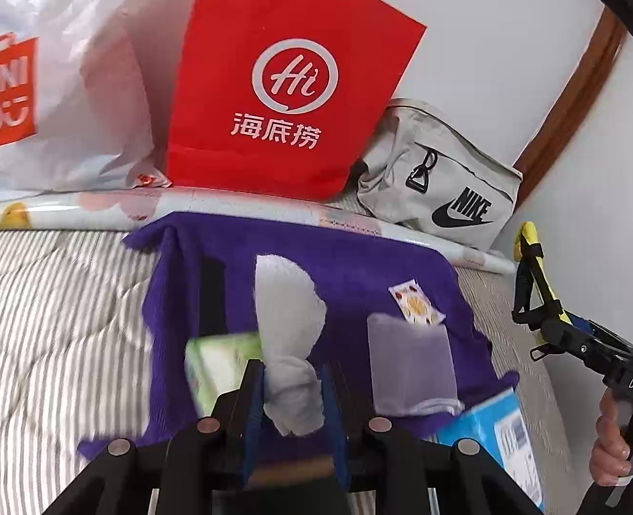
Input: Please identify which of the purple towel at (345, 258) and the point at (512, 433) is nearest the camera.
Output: the point at (512, 433)
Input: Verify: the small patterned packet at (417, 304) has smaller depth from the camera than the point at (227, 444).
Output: no
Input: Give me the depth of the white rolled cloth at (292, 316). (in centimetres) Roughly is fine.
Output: 13 centimetres
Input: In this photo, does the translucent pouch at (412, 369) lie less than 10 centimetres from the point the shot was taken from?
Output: no
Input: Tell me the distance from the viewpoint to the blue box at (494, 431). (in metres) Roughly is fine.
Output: 0.19 metres
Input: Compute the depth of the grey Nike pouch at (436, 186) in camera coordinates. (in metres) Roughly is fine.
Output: 0.38 metres
